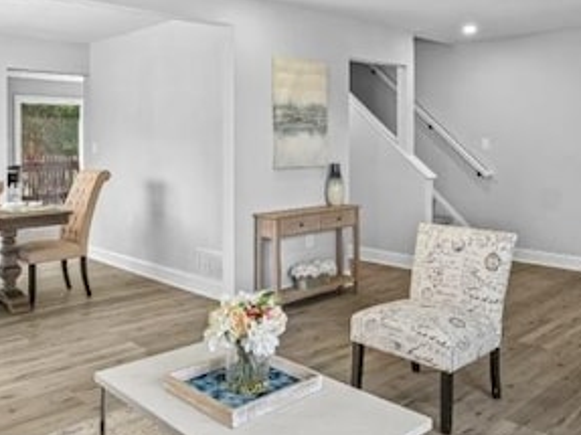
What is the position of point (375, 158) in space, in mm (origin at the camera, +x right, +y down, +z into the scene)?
(904, -637, 6456)

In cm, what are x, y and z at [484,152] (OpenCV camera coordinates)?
(216, -73, 673)

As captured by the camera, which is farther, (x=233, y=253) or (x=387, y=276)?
(x=387, y=276)

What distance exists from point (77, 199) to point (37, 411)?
95.3 inches

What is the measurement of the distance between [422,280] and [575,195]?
11.7 ft

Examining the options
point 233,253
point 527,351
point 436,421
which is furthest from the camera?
point 233,253

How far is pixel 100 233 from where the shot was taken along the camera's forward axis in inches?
267

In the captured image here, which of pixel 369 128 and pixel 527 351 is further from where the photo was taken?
pixel 369 128

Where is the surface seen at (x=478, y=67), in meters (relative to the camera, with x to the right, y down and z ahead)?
(2.10, -1.68, 6.65)

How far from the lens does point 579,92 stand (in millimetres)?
5915

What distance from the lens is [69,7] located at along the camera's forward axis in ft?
15.9

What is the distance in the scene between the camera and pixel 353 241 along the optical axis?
5.49 metres

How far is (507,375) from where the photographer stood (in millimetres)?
3545

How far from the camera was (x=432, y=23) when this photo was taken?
18.5ft

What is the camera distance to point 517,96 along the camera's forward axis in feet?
20.9

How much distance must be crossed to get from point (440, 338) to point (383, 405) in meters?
0.79

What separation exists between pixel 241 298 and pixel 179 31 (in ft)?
12.6

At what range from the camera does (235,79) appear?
4611 mm

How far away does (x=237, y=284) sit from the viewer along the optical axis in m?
4.82

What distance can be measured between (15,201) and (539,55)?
17.5 ft

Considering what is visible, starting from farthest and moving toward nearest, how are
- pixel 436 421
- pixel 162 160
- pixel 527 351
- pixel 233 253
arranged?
1. pixel 162 160
2. pixel 233 253
3. pixel 527 351
4. pixel 436 421

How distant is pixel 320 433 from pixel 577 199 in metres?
5.05

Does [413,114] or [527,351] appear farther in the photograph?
[413,114]
